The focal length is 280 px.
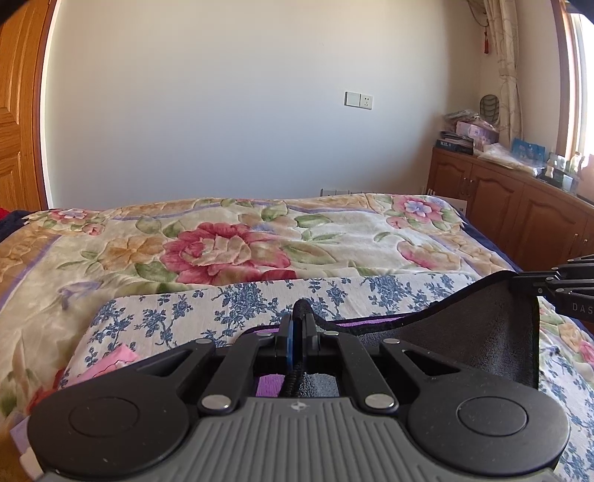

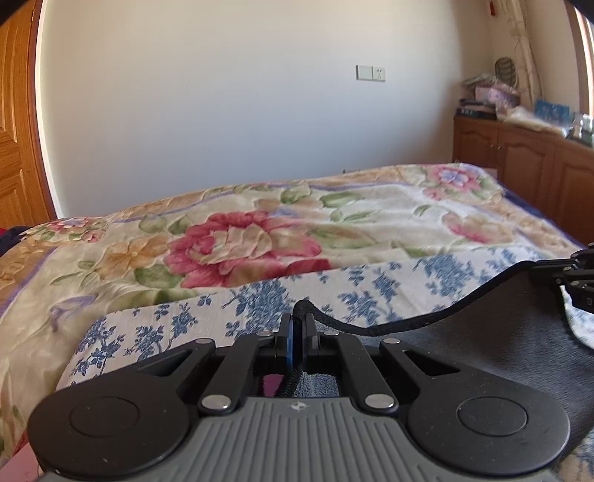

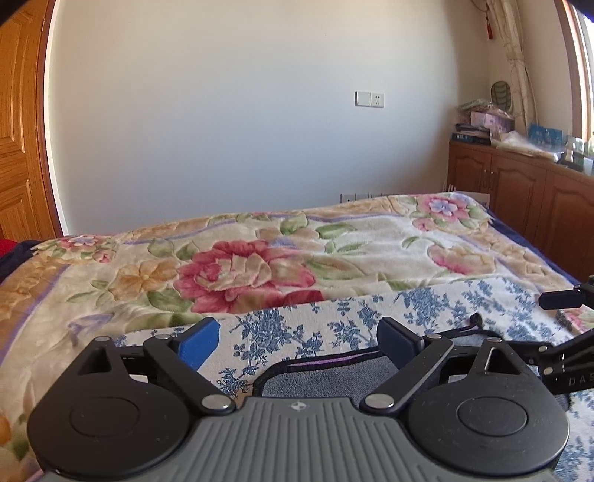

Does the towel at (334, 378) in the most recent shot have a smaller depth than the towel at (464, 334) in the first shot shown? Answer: No
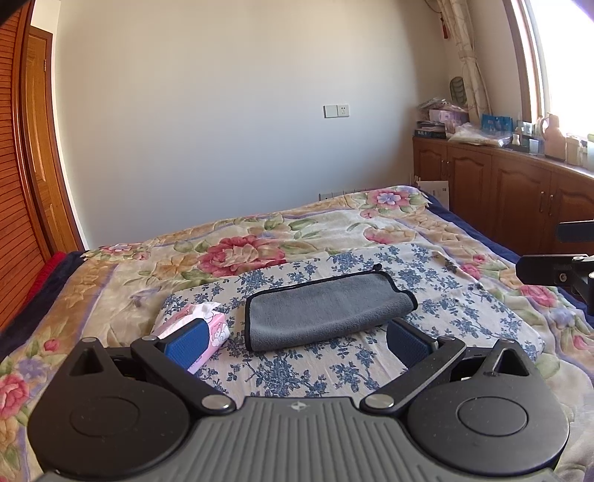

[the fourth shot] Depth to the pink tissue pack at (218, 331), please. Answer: Roughly 0.432 metres
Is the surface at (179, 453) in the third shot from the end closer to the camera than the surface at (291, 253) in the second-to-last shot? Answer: Yes
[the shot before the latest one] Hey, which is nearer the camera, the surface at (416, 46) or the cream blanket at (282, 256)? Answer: The cream blanket at (282, 256)
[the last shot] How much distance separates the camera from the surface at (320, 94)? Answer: Roughly 1.582 metres
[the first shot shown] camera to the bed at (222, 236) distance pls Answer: Roughly 0.610 metres
